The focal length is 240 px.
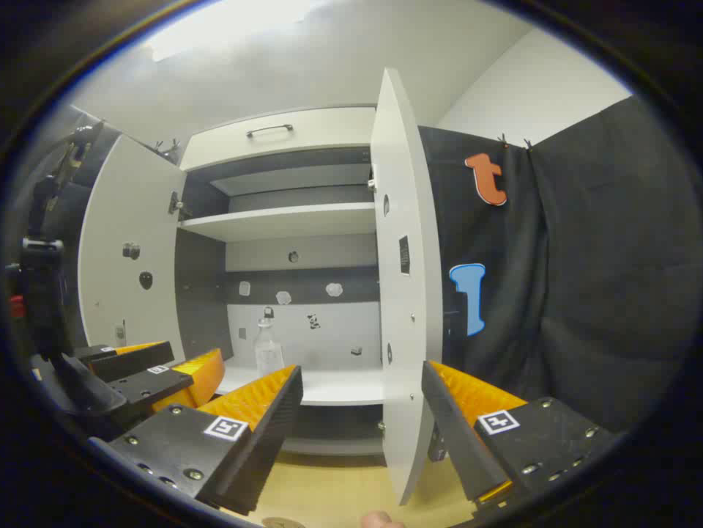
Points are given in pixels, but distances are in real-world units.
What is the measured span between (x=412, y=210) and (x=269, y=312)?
2.169 ft

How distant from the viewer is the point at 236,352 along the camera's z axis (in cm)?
71.2

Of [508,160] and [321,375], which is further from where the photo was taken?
[508,160]

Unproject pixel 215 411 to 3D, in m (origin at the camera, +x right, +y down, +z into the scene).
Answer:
(-0.065, 0.079, 0.076)

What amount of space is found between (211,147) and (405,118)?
52.3cm

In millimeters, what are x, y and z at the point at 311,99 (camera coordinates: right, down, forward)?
(-331, -1503, 1429)

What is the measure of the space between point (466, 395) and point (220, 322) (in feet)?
2.51

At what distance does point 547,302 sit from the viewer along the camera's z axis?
0.74 m

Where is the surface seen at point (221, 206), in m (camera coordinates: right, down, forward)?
(-0.435, -0.220, 0.676)

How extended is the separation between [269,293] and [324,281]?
19.1cm

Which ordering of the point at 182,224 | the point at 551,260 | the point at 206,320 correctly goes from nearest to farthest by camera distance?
the point at 182,224
the point at 206,320
the point at 551,260

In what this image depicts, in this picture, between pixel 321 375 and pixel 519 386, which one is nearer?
pixel 321 375

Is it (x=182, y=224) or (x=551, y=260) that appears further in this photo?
(x=551, y=260)

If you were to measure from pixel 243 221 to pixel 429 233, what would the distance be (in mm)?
456

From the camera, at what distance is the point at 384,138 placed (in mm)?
299

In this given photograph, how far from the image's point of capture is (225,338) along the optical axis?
2.206 feet

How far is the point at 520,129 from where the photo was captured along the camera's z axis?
0.84 m

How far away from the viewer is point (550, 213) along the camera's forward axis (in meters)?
0.71

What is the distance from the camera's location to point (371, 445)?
0.50m

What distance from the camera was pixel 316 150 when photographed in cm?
48.3

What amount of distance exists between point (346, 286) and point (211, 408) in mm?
685

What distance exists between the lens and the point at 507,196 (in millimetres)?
782

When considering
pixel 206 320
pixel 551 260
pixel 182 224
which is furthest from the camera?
pixel 551 260
